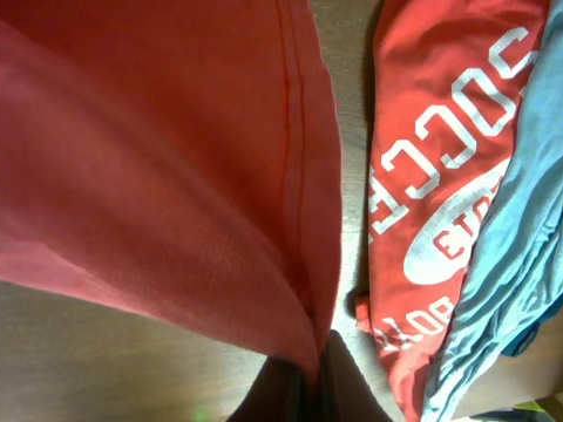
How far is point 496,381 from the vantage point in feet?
1.615

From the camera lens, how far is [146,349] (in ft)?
1.067

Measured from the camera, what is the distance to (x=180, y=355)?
1.103 ft

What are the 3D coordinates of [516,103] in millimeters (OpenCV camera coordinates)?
(168, -77, 259)

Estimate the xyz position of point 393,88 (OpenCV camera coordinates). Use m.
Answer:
(0.079, -0.087, 0.263)

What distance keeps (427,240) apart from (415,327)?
0.282 feet

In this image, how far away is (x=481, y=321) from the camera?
13.10 inches

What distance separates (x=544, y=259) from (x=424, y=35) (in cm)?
22.4

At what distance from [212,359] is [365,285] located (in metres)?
0.155

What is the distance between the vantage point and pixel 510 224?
0.300 meters

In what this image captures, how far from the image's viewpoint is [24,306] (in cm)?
28.3

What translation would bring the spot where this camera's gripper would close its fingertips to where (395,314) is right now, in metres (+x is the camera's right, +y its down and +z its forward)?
(0.096, 0.058, 0.238)

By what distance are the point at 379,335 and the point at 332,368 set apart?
12.09 inches

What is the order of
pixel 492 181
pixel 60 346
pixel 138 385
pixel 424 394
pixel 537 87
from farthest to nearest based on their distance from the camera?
pixel 424 394 → pixel 138 385 → pixel 60 346 → pixel 492 181 → pixel 537 87

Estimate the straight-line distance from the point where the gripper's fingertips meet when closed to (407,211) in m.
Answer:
0.232

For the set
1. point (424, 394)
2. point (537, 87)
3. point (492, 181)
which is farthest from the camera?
point (424, 394)

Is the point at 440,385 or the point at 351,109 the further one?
the point at 440,385

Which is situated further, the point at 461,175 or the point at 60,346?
the point at 60,346

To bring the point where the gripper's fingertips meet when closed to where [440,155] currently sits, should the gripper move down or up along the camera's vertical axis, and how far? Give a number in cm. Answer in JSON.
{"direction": "up", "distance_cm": 7.7}

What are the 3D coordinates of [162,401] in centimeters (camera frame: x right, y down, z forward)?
(-10.8, 17.4, 35.3)

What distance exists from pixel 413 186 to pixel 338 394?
0.853ft

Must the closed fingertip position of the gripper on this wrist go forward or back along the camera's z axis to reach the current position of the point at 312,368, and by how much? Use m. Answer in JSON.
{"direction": "back", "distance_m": 0.018}

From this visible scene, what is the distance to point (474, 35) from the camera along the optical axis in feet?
0.831

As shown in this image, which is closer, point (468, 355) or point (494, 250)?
point (494, 250)

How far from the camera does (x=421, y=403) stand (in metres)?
0.366

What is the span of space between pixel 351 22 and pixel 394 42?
33 millimetres

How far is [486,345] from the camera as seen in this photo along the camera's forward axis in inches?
13.60
